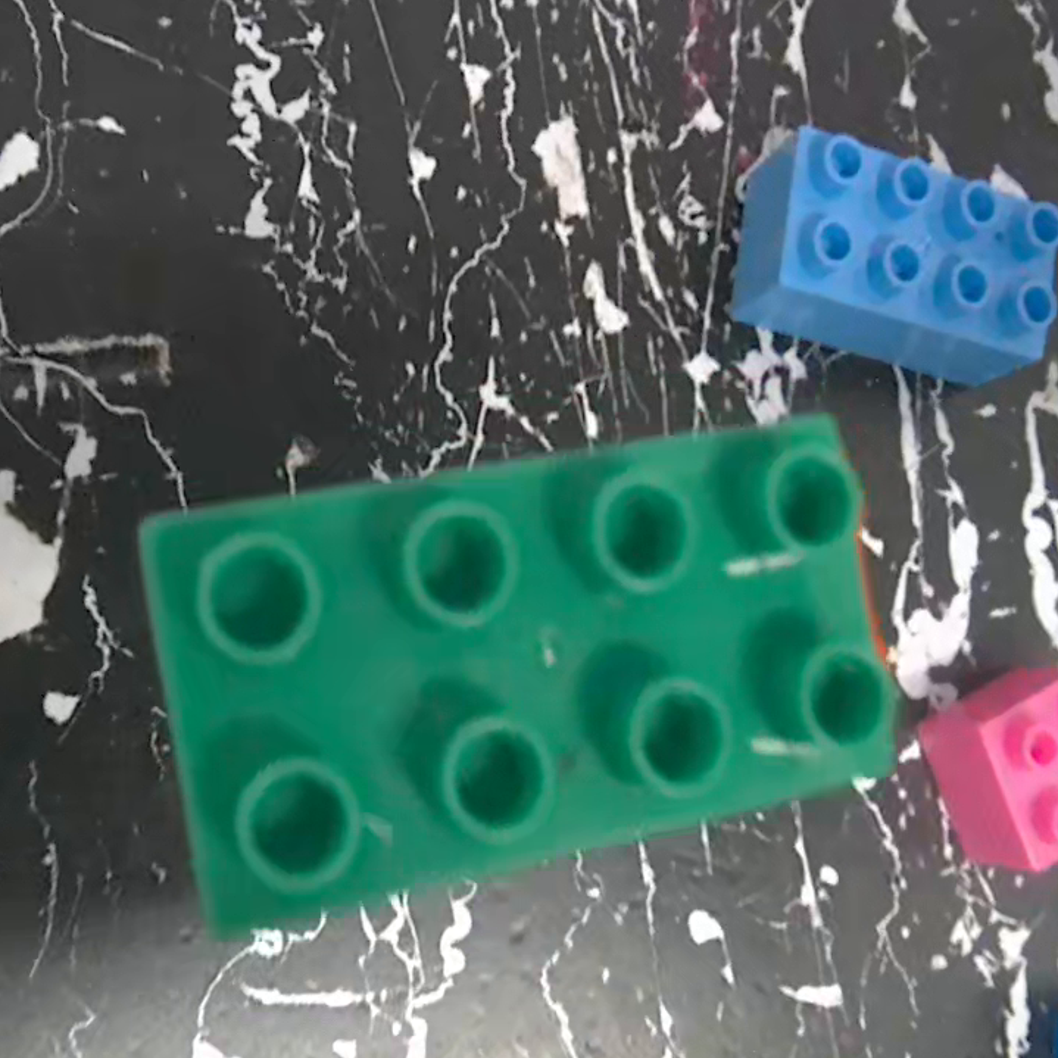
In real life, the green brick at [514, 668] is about 6.1 cm long.
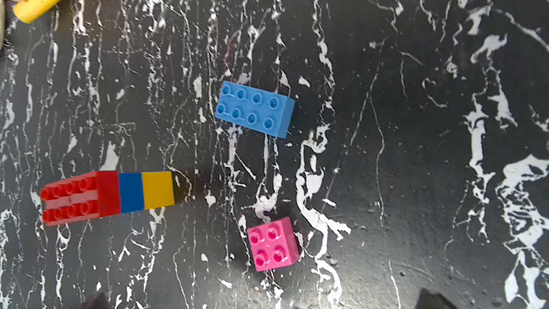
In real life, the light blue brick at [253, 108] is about 6.7 cm long.
